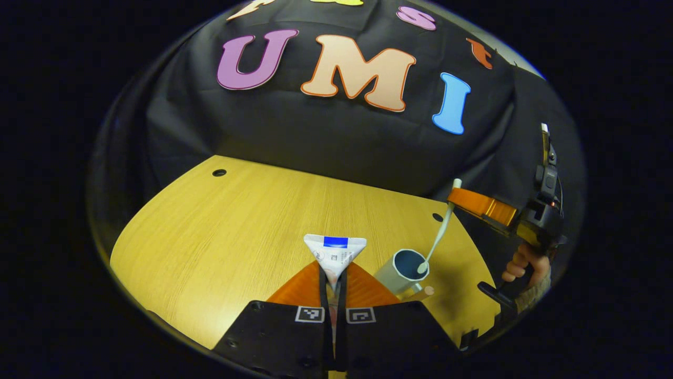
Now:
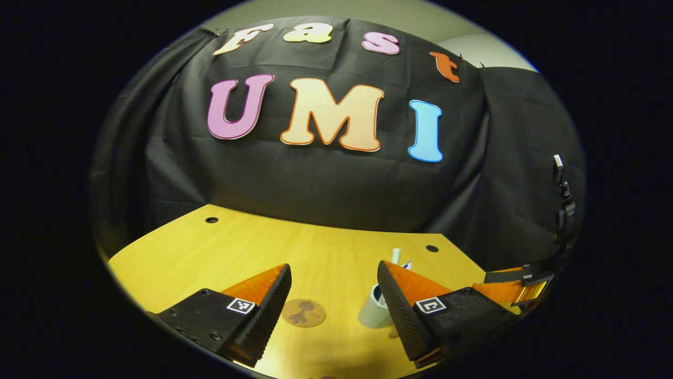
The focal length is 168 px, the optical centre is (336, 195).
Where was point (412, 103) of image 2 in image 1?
[443, 75]
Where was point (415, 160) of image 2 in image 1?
[437, 127]
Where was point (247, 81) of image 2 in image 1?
[266, 35]
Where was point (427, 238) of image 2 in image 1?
[434, 205]
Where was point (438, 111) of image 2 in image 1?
[467, 89]
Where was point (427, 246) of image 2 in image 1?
[433, 214]
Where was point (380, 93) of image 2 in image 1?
[412, 60]
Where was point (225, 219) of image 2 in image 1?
[233, 170]
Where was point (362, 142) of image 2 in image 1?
[388, 101]
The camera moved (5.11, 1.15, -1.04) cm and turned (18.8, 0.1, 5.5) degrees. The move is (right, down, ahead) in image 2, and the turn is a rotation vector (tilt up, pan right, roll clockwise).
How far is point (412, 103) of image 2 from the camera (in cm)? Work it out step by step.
In image 1: (443, 75)
Lens distortion: too large to triangulate
Depth by eye ~ 52.0 cm
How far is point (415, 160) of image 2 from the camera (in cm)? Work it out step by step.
In image 1: (437, 127)
Lens distortion: too large to triangulate
Depth by eye ~ 57.7 cm
